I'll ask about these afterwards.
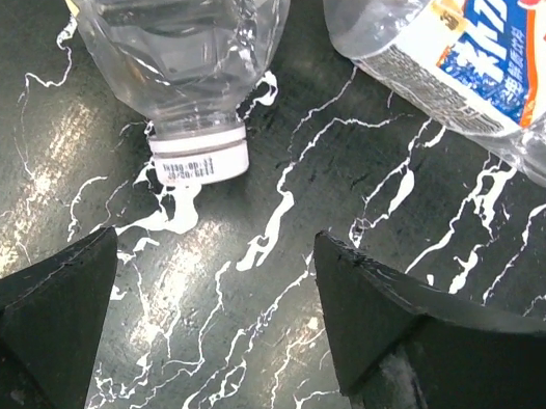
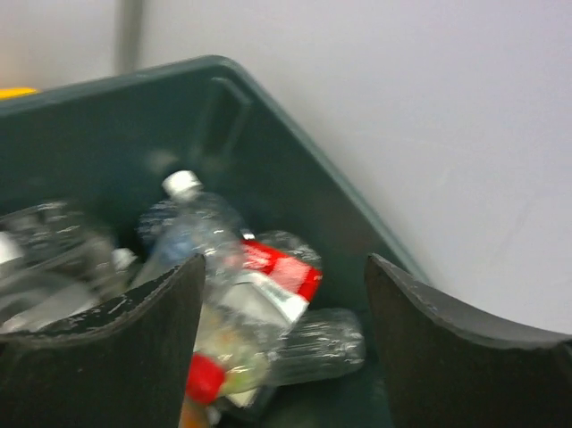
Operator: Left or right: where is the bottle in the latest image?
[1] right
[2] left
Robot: [2]
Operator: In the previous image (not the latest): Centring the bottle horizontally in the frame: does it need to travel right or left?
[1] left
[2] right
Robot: [1]
